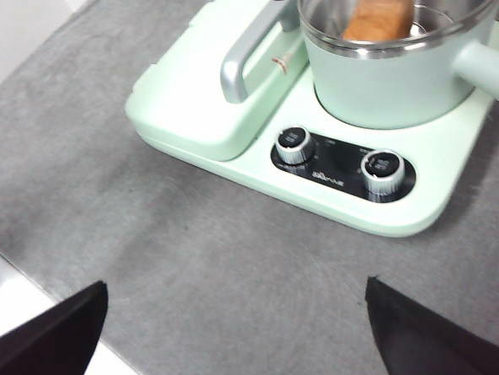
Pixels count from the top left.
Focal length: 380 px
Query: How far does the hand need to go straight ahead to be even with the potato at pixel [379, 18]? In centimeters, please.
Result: 23.5 cm.
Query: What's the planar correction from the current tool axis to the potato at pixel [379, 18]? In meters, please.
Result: 0.114 m to the right, then 0.098 m up.
